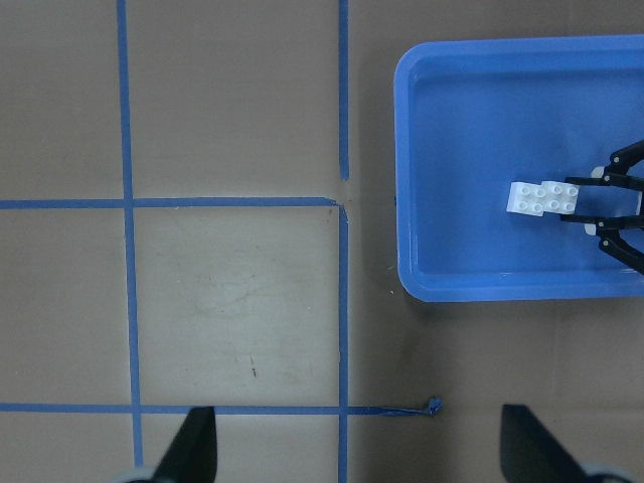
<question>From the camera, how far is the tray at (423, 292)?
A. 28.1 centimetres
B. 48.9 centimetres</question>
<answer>B</answer>
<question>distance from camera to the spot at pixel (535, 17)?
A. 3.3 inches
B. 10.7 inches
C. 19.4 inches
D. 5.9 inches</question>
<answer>C</answer>
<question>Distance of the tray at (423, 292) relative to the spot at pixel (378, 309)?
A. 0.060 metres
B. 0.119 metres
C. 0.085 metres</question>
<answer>A</answer>
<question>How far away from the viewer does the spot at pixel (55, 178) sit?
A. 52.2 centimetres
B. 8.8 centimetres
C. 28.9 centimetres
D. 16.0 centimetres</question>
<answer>A</answer>
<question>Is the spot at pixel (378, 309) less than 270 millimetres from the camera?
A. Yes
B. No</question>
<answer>B</answer>
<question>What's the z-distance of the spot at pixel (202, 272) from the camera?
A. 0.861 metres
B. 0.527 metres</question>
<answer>B</answer>
